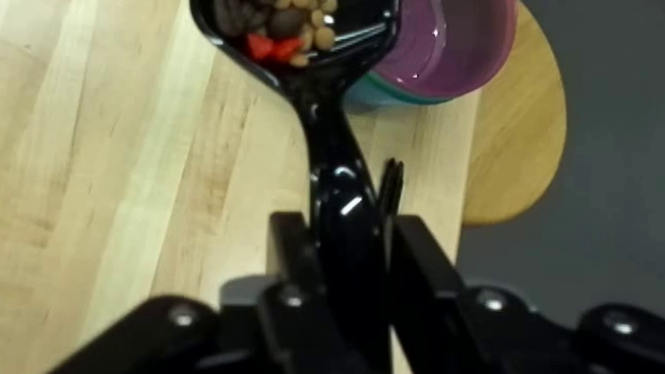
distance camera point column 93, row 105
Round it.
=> about 35 cm
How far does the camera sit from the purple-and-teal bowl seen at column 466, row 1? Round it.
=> about 44 cm
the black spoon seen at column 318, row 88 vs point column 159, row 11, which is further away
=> point column 159, row 11
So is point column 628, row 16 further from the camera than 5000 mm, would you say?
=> nope
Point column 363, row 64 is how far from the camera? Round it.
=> about 18 cm
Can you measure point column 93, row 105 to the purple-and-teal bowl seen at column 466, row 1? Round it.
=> about 22 cm
